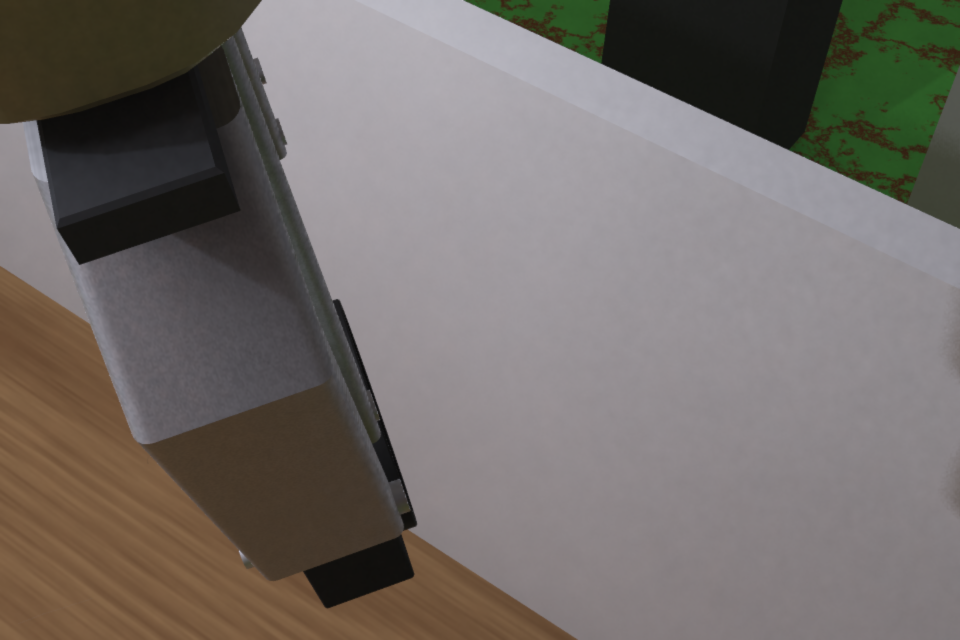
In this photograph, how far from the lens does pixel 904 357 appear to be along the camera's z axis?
35.2cm

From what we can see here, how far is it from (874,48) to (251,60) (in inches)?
75.23

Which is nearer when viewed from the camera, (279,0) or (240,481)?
(240,481)

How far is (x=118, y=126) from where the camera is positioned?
116 mm

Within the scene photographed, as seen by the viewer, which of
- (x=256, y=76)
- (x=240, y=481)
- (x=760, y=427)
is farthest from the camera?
(x=760, y=427)

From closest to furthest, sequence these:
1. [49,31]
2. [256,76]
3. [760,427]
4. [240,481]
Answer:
[49,31]
[240,481]
[256,76]
[760,427]

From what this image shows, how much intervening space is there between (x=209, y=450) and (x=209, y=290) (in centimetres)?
1.7

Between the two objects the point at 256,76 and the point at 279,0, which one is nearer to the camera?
the point at 256,76

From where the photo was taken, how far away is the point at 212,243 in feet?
0.406

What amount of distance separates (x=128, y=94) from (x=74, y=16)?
1.3cm

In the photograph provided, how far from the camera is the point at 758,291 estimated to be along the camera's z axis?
0.370 meters

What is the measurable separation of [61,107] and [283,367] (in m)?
0.031

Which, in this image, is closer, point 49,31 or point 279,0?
point 49,31

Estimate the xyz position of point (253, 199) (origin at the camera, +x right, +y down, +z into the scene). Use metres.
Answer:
(-0.021, -0.011, 0.124)

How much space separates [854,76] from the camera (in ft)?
6.337

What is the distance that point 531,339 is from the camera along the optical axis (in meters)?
0.445

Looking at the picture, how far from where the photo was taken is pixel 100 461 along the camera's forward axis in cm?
59.5

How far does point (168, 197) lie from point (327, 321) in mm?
57

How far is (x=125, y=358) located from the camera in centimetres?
12.4

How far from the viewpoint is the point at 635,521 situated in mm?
472

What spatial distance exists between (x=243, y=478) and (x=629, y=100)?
0.251 m

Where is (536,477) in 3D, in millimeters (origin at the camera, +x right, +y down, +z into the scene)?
(20, 57, 493)

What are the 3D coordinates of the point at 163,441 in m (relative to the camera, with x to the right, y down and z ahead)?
(-0.029, 0.011, 0.126)
